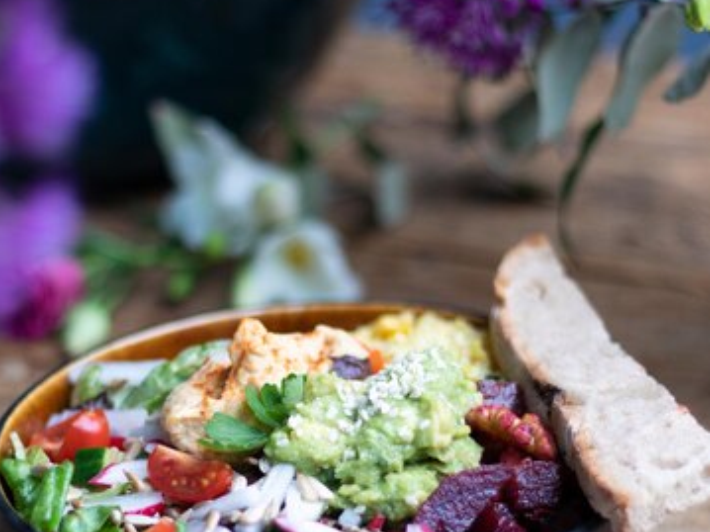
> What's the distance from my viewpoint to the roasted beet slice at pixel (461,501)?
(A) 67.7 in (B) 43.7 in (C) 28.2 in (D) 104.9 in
C
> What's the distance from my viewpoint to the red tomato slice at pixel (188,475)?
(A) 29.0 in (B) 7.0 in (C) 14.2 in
A
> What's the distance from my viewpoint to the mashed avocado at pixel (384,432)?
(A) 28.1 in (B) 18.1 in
A
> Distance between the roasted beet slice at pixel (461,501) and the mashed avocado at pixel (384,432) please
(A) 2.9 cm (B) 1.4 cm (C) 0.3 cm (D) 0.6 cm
A
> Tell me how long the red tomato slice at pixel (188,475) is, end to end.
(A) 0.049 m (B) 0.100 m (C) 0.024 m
C
